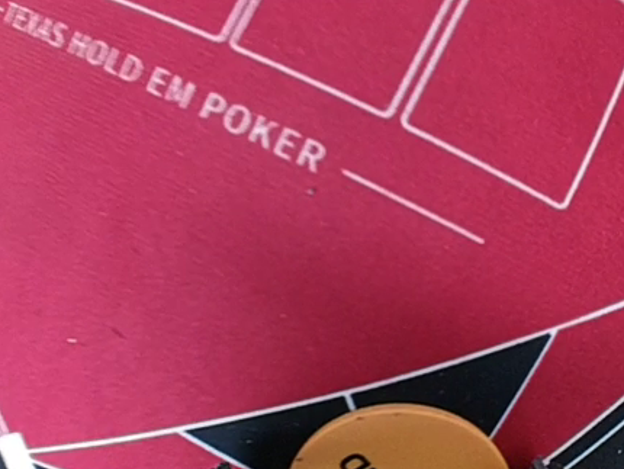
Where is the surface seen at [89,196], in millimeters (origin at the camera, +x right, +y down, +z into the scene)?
(-49, -8, 101)

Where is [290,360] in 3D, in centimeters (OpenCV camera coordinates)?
(-0.4, 2.5, 9.6)

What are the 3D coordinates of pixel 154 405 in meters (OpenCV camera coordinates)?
(-0.036, 0.038, 0.104)

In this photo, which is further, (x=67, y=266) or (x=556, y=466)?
(x=67, y=266)

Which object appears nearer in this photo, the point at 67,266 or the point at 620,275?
the point at 620,275

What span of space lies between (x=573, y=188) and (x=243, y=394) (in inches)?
3.06

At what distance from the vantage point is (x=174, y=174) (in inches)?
3.81

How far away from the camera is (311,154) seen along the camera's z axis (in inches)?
3.60

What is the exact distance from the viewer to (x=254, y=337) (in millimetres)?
97

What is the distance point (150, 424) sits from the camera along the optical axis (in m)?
0.104

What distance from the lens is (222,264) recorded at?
97 millimetres

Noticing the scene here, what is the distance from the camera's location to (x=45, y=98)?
0.102 meters

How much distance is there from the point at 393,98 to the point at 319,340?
48 millimetres

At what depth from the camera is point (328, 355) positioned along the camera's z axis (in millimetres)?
95

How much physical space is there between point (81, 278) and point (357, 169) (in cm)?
6.6

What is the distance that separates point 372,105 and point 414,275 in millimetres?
32

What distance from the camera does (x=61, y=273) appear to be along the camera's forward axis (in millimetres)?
105

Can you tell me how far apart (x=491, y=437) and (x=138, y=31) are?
11.3 centimetres

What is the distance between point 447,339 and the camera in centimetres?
9.0

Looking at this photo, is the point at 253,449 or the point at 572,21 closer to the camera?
the point at 572,21
